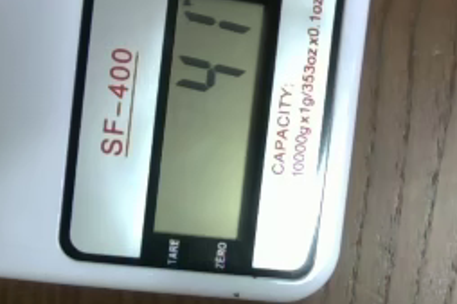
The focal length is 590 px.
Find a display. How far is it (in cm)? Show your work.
Location: (216, 42)
Opposite edges: (166, 111), (250, 121)
Apparent size = √((250 − 166)² + (121 − 111)²) = 85 px
Real size ≈ 1.9 cm
Distance from the camera = focal length × real size ÷ apparent size = 590 × 1.9 ÷ 85 = 13.2 cm
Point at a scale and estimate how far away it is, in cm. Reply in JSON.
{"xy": [6, 87], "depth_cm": 12.0}
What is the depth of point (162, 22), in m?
0.125
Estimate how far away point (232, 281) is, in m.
0.130
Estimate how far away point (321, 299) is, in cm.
15.0
